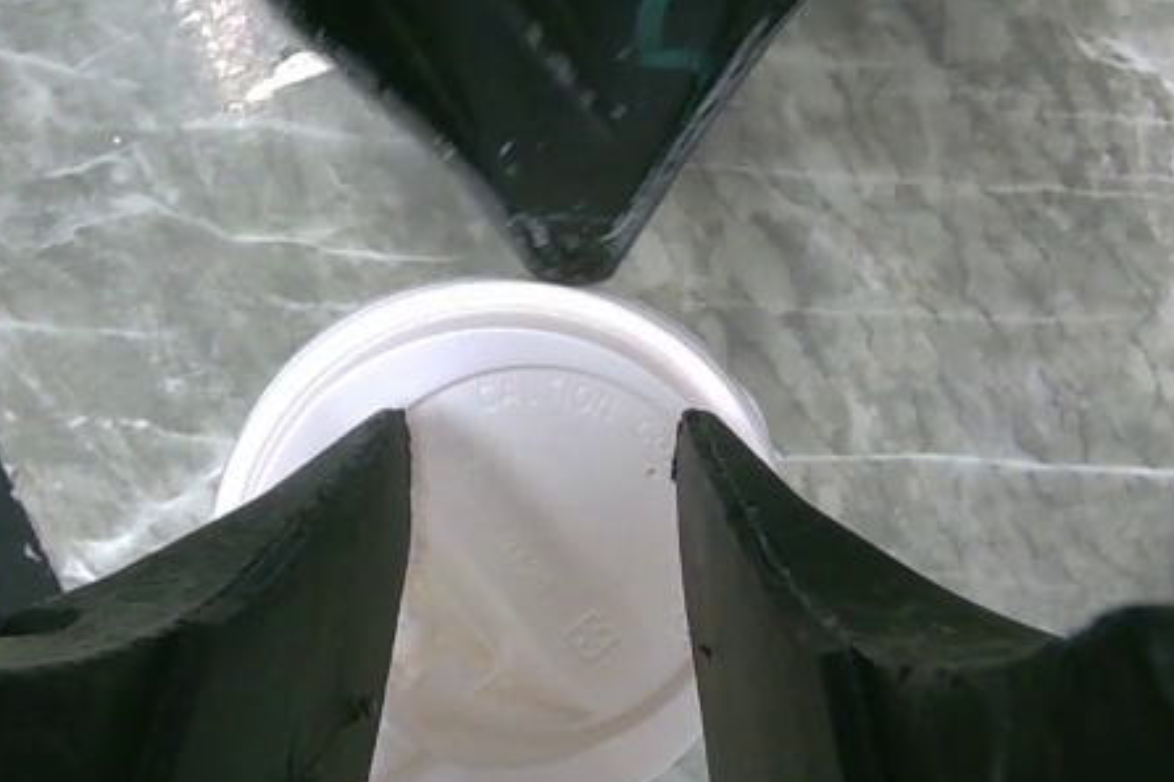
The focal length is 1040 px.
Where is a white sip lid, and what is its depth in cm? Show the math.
Position in the image: (543, 699)
Opposite edges: (403, 295), (649, 778)
Apparent span = √((649 − 403)² + (778 − 295)²) = 542 px
Real span ≈ 8.2 cm
Distance = focal length × real span / apparent span = 1040 × 8.2 / 542 = 15.7 cm
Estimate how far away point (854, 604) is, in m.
0.080
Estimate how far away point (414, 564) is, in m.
0.153
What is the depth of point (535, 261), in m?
0.159
